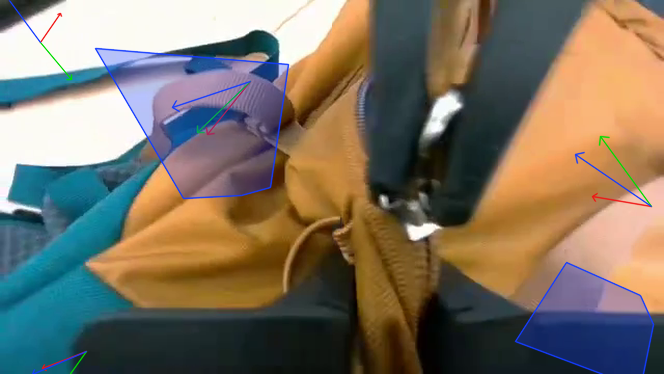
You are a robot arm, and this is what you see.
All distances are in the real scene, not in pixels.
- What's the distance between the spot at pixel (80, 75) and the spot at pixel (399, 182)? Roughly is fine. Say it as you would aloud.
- Twelve inches
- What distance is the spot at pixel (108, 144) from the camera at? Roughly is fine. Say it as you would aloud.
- Ten inches
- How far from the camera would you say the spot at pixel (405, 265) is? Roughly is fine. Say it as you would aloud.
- Three inches
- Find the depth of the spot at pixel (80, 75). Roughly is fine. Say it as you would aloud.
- Ten inches
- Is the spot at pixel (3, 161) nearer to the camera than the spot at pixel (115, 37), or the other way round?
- The spot at pixel (3, 161)
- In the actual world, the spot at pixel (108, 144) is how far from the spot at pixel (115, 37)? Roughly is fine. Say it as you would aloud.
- Four inches
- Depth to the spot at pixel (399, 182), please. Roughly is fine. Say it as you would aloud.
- Three inches
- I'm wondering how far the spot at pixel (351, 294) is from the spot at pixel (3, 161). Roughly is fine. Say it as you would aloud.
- Eleven inches
